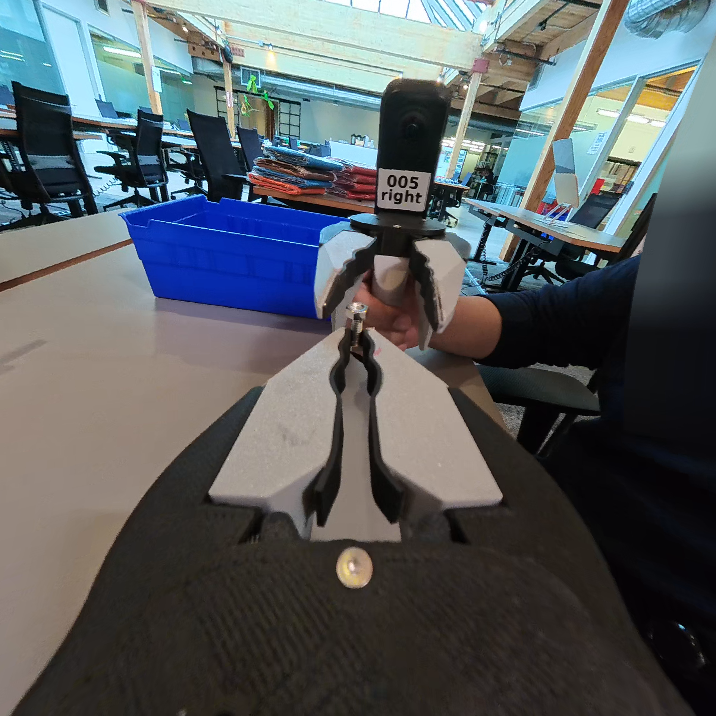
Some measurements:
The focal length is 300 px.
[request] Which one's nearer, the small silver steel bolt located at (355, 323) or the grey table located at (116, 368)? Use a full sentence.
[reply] For the small silver steel bolt located at (355, 323) versus the grey table located at (116, 368), closer to the camera is the small silver steel bolt.
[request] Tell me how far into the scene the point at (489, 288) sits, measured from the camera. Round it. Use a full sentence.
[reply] The camera sees the point at (489, 288) at a depth of 3.14 meters.
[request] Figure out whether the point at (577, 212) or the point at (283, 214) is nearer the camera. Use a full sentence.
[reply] In the depth comparison of the point at (283, 214) and the point at (577, 212), the closer one is the point at (283, 214).
